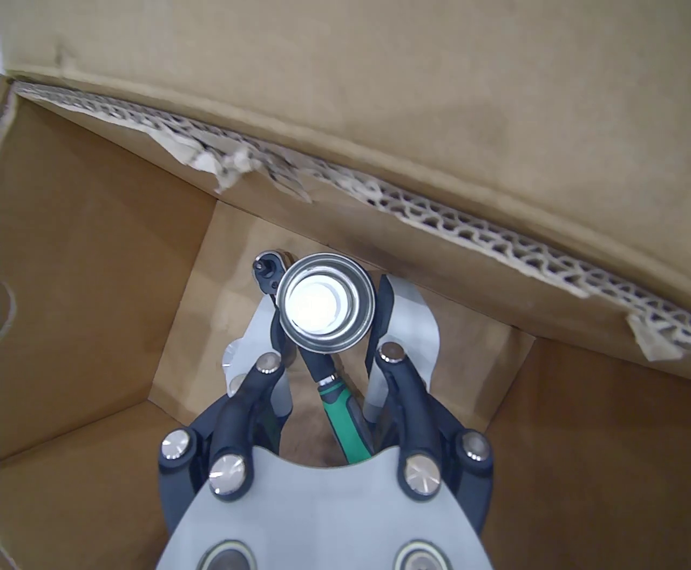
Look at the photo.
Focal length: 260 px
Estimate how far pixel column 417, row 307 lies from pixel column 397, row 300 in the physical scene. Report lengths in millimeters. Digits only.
8
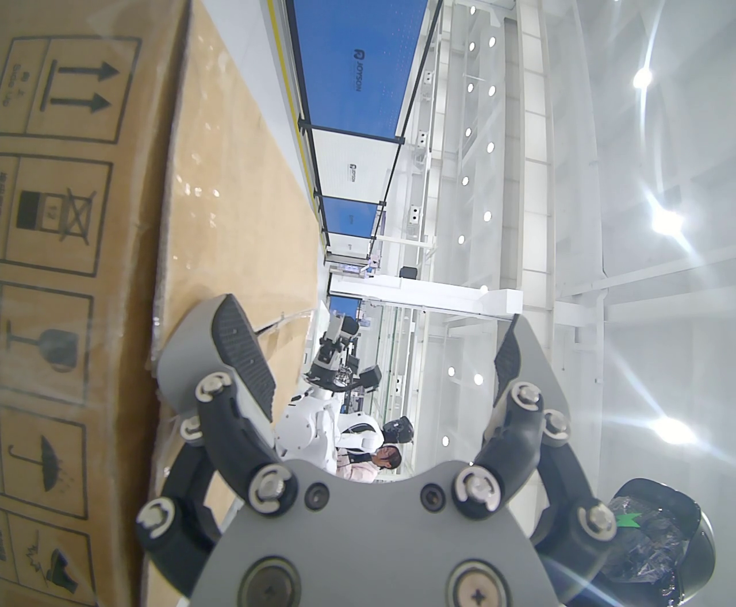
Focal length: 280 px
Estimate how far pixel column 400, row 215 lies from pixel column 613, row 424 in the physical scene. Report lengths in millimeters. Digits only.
5611
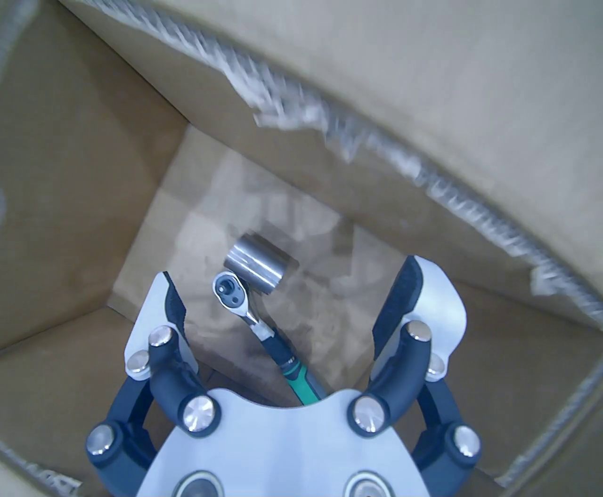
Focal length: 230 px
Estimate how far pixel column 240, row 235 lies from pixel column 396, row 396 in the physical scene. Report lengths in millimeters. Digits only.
195
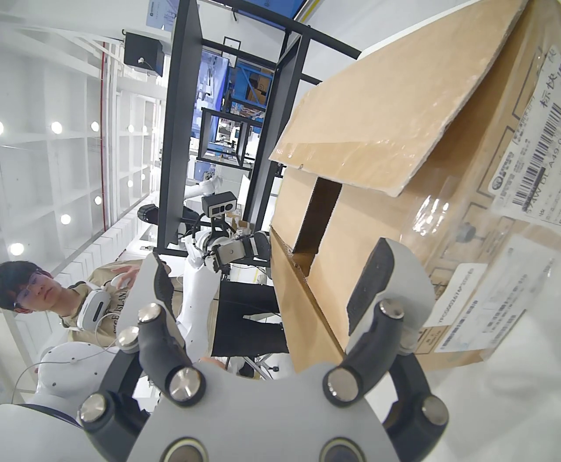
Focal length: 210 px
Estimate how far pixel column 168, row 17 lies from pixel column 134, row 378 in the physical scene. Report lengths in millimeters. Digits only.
4146
